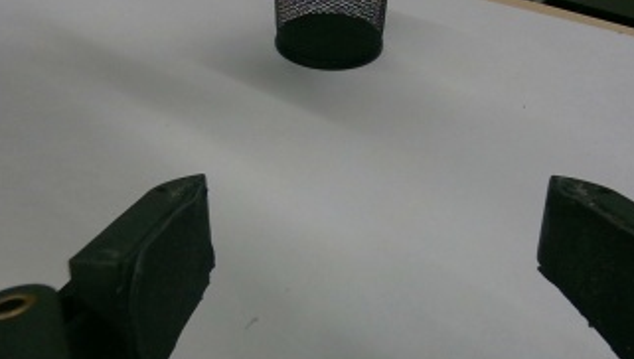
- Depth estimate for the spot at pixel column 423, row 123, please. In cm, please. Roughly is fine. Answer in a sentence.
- The z-distance from the camera to the spot at pixel column 423, row 123 is 26cm.
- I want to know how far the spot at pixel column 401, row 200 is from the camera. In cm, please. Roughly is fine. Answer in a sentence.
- From where the picture was taken, the spot at pixel column 401, row 200 is about 22cm away.
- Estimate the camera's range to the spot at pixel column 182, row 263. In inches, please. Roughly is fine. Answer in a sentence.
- The camera is separated from the spot at pixel column 182, row 263 by 3in.
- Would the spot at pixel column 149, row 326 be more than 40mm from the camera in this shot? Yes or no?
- Yes
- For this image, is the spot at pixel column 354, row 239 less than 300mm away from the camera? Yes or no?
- Yes
